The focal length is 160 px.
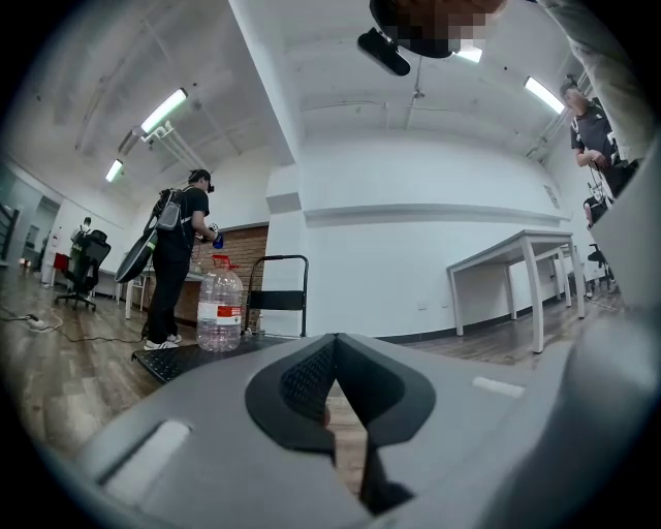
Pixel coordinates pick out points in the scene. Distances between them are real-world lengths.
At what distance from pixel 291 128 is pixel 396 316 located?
16.576ft

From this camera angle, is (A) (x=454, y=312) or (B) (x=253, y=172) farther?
(B) (x=253, y=172)

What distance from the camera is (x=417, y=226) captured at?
3.373m

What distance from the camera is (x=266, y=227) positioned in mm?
3882

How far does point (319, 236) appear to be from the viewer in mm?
3566

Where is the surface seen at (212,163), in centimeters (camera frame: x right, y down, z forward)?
(-476.6, -376.8, 480.2)

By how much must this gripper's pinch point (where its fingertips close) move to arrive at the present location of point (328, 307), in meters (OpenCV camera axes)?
(-0.062, 0.952, 2.989)

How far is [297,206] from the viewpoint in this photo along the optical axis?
3.633 meters

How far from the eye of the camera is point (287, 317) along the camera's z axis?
2.692m

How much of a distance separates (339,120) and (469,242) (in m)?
5.155

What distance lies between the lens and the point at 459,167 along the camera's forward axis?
3.395 metres

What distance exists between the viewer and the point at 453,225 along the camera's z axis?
10.729 feet

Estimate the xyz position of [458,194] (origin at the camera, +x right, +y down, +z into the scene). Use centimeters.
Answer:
(322.9, -161.6, 320.9)

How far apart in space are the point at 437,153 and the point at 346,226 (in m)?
3.653

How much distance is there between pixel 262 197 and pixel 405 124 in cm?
504.1

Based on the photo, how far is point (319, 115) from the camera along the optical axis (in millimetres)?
3868

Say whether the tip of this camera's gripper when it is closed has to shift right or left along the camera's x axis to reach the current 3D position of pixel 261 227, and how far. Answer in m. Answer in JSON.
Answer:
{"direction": "left", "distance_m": 1.846}

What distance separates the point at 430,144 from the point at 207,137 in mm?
7506

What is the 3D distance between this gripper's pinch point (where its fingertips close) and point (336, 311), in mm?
3128

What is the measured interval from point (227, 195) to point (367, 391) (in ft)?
18.270

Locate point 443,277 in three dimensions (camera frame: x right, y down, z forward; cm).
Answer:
(244.8, 42.8, 299.7)

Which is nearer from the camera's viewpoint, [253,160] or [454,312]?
[454,312]

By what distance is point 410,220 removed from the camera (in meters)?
3.434

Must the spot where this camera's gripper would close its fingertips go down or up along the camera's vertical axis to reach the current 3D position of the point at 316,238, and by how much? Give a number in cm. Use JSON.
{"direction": "up", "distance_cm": 50.8}
